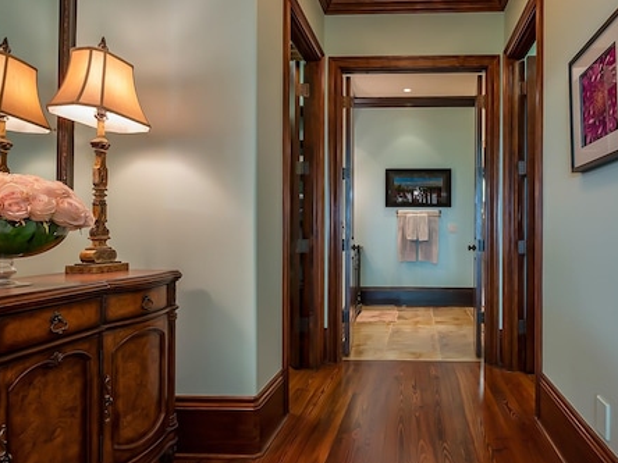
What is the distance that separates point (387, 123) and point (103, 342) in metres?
4.96

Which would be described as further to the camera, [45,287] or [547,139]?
[547,139]

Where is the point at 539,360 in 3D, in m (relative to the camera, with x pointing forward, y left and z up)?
(2.19, -1.21, -0.68)

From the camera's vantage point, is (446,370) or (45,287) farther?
(446,370)

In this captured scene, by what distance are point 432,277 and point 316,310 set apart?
2.88 metres

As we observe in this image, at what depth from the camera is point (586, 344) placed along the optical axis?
163 cm

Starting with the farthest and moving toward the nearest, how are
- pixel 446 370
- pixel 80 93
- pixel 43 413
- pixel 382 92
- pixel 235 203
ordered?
pixel 382 92
pixel 446 370
pixel 235 203
pixel 80 93
pixel 43 413

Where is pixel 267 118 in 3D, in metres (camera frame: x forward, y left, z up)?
(2.14, 0.19, 0.55)

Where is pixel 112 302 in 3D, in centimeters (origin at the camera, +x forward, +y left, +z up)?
(158, 65, -24)

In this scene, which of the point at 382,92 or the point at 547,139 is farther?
the point at 382,92

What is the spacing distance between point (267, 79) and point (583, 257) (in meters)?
1.63

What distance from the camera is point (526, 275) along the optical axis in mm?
2972

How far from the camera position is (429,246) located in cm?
565

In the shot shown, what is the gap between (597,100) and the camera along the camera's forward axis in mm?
1443

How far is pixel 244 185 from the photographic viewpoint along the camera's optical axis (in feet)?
6.54

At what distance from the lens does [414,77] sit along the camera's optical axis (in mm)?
4393

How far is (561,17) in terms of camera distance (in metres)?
1.88

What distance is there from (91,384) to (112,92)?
1020mm

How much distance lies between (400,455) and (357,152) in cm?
447

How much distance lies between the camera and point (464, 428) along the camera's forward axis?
2156 millimetres

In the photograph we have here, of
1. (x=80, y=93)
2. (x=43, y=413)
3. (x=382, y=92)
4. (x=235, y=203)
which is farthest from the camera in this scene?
(x=382, y=92)

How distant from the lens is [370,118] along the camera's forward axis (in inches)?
230

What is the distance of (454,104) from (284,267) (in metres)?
3.57
